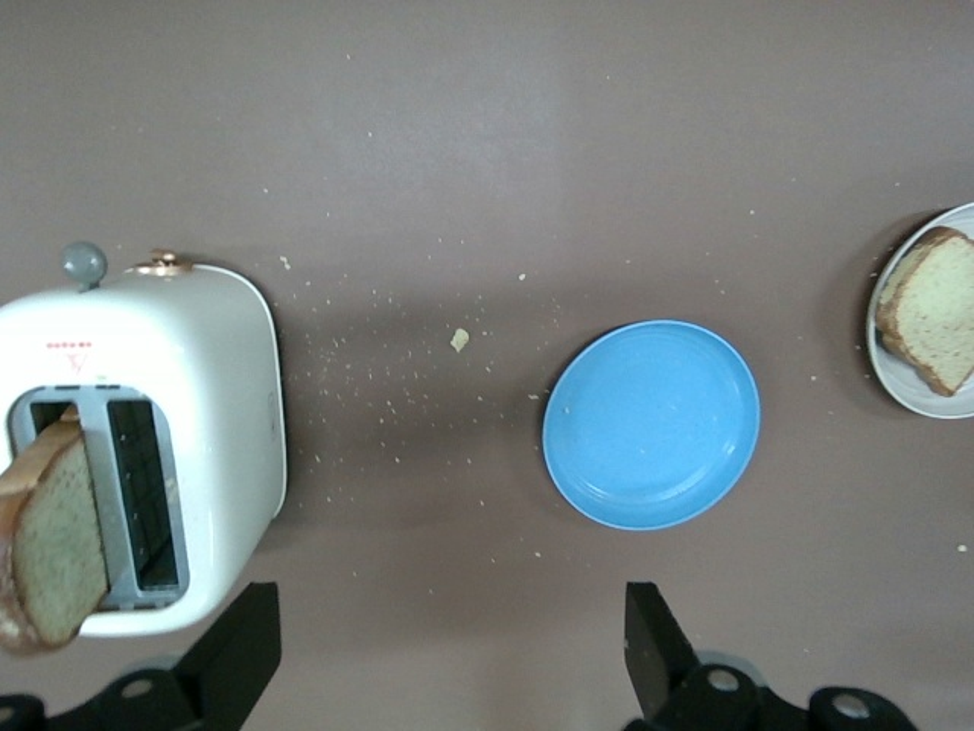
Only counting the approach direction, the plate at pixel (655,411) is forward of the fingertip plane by 38 cm.
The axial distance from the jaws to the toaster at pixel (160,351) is 18 cm.
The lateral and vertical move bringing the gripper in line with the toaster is 18 cm to the left and 6 cm up.
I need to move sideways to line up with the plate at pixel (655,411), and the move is 16 cm to the right.
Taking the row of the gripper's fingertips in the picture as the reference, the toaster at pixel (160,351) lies above it.
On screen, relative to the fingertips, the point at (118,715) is lower.
